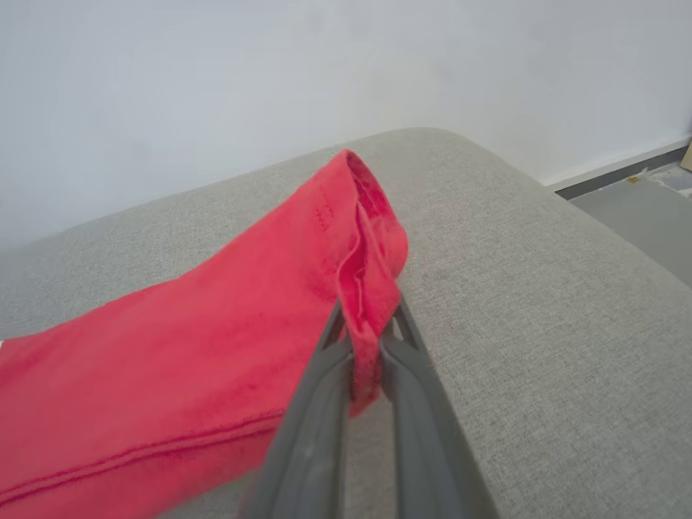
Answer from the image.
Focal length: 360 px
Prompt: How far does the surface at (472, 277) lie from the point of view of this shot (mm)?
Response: 210 millimetres

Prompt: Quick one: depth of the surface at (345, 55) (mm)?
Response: 445 millimetres

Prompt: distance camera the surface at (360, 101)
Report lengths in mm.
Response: 492 millimetres

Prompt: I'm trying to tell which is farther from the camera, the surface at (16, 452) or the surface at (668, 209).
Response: The surface at (668, 209)

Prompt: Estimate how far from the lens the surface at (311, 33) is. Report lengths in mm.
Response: 420 millimetres

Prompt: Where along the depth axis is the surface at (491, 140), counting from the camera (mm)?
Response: 597 millimetres

